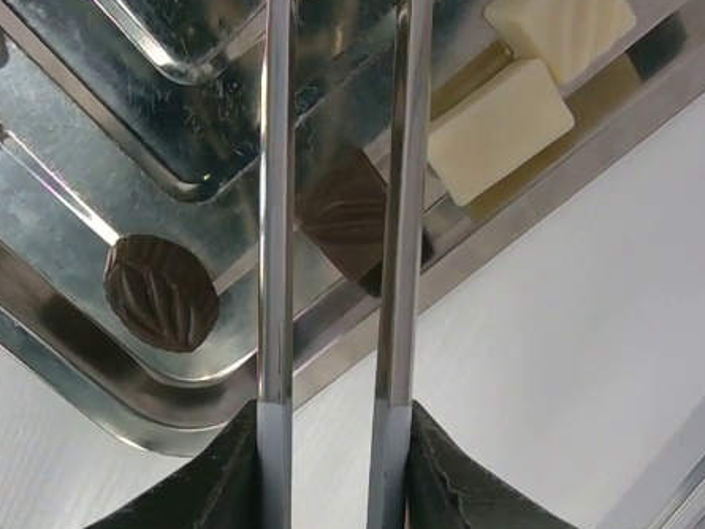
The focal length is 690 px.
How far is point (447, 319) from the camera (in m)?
0.216
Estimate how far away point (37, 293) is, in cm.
19.4
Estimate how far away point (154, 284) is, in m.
0.184
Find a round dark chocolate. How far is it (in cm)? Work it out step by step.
Location: (163, 301)
Edges: (114, 245), (206, 336)
Size in pixels = sqrt((206 - 114)^2 + (336 - 245)^2) = 129 px
Real size: about 3.5 cm
Depth = focal length * real size / size in pixels = 690 * 3.5 / 129 = 18.7 cm
